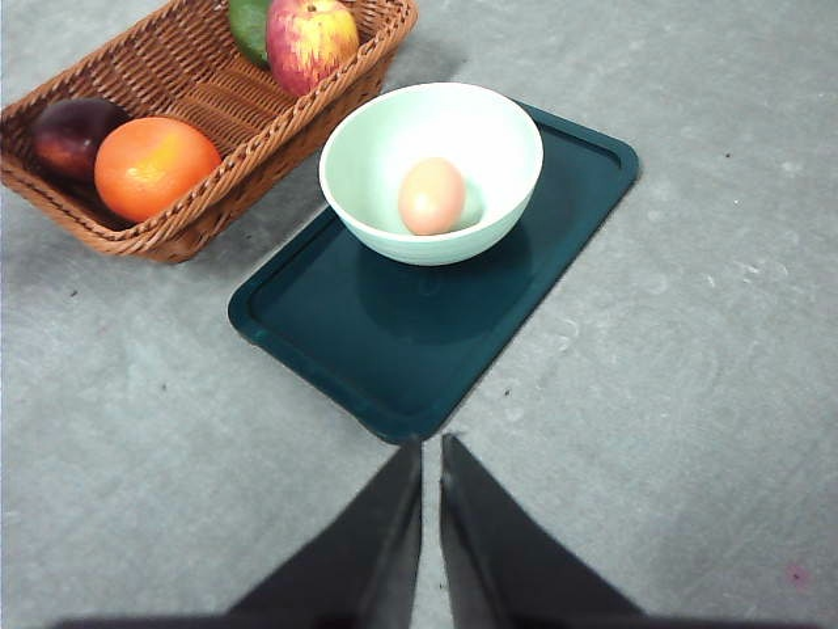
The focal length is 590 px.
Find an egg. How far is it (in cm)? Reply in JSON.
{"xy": [432, 193], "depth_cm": 36.8}
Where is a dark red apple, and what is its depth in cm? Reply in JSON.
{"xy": [71, 130], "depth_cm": 39.2}
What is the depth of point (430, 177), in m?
0.375
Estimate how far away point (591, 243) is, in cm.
38.4
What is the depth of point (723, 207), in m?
0.390
